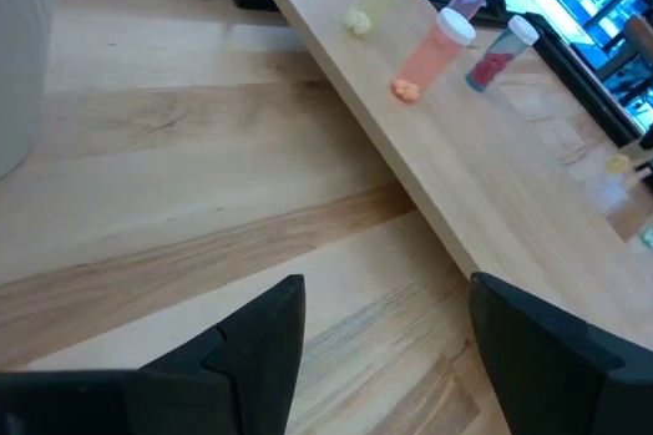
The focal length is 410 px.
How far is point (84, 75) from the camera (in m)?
0.226
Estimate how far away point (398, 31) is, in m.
0.343
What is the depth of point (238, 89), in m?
0.281
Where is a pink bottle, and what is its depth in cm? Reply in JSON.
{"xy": [450, 35], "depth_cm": 25.1}
